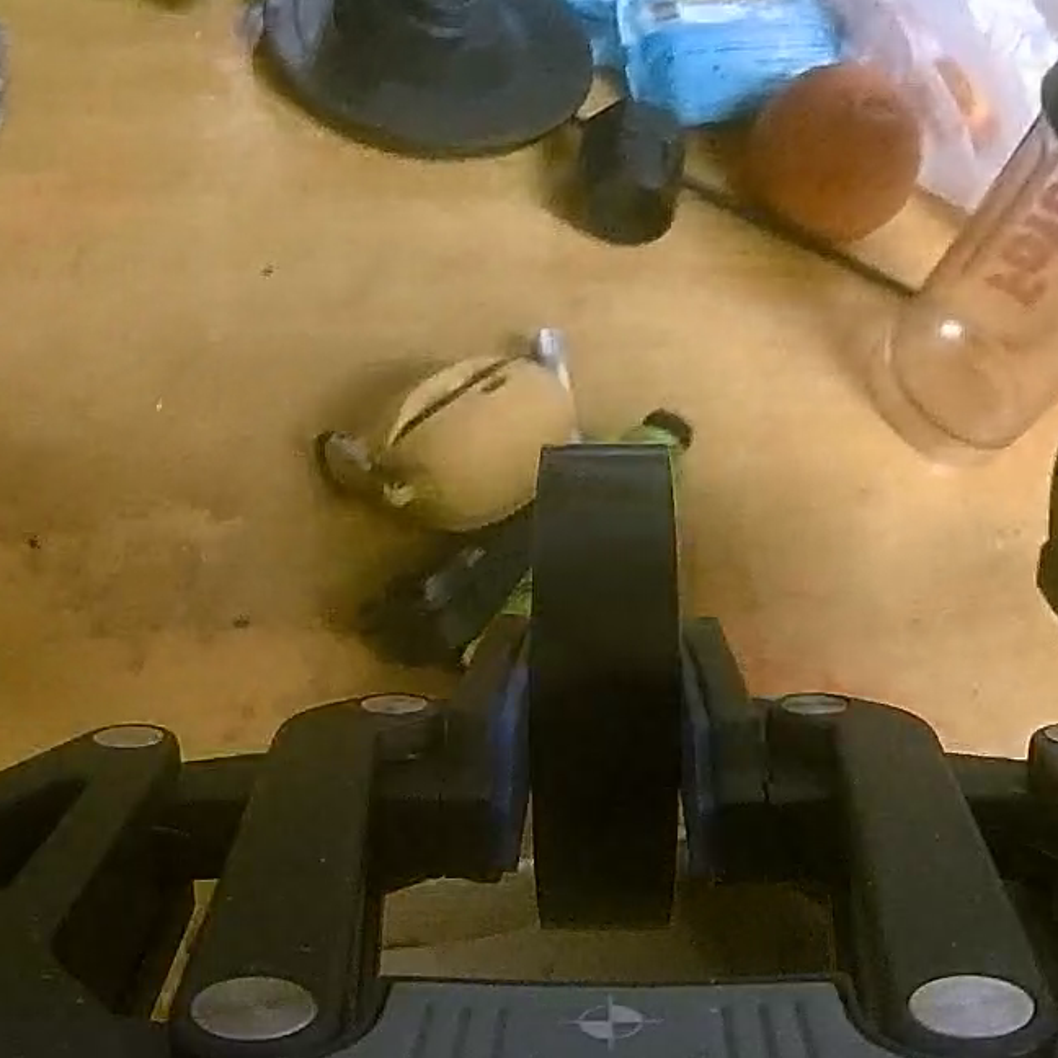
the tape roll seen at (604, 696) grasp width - 0.015 m
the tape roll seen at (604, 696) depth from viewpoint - 0.119 m
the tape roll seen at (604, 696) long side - 0.053 m
